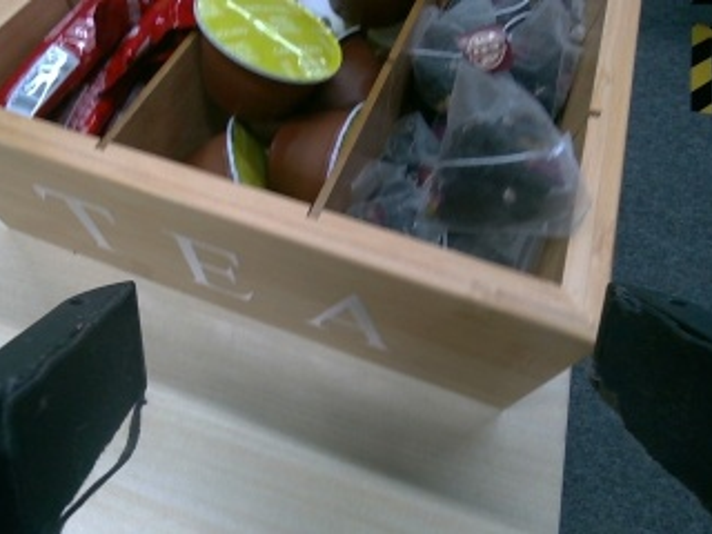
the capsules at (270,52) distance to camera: 158 mm
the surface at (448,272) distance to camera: 129 mm
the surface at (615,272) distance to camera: 964 mm
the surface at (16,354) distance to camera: 59 mm
